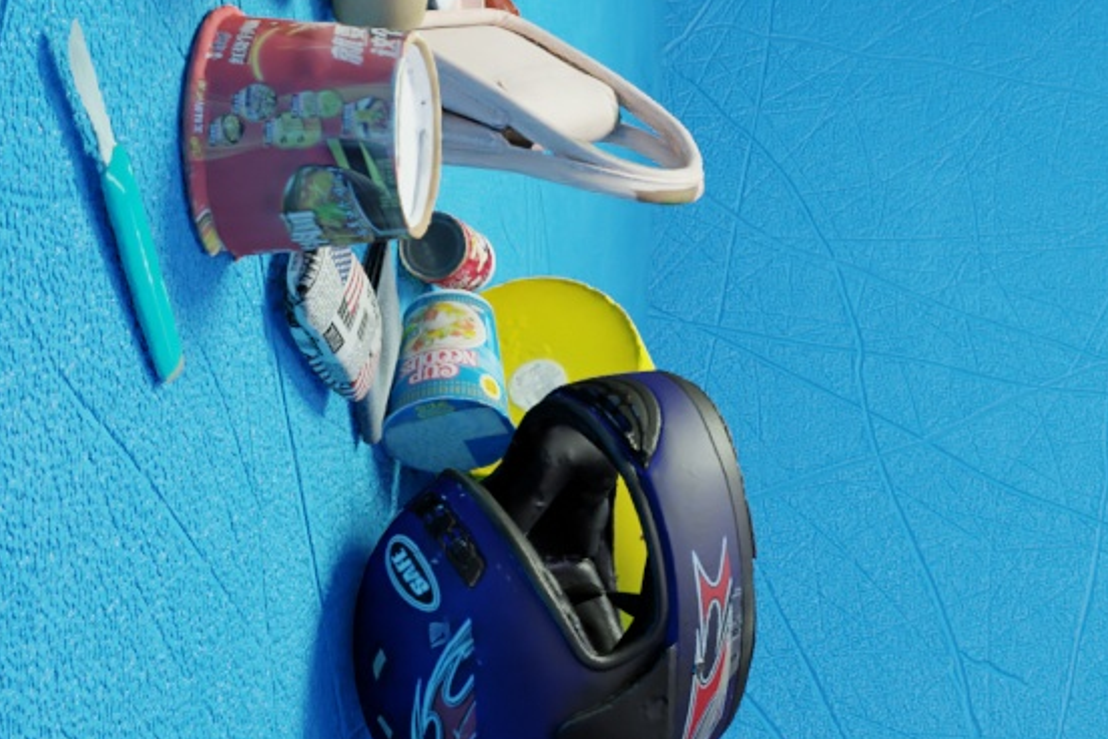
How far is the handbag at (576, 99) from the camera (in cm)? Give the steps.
Opposite edges: (423, 17), (701, 194)
True size ~ 22.4 cm
Apparent size = sqrt((701 - 423)**2 + (194 - 17)**2) = 330 px
Focal length ~ 1840 px
Depth = focal length * true size / apparent size = 1840 * 22.4 / 330 = 124.9 cm
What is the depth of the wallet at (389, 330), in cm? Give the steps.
Opposite edges: (389, 241), (374, 444)
True size ~ 14.1 cm
Apparent size = sqrt((389 - 374)**2 + (444 - 241)**2) = 204 px
Depth = focal length * true size / apparent size = 1840 * 14.1 / 204 = 127.2 cm
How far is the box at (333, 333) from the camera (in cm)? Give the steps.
Opposite edges: (321, 247), (350, 401)
True size ~ 9.5 cm
Apparent size = sqrt((350 - 321)**2 + (401 - 247)**2) = 157 px
Depth = focal length * true size / apparent size = 1840 * 9.5 / 157 = 111.3 cm
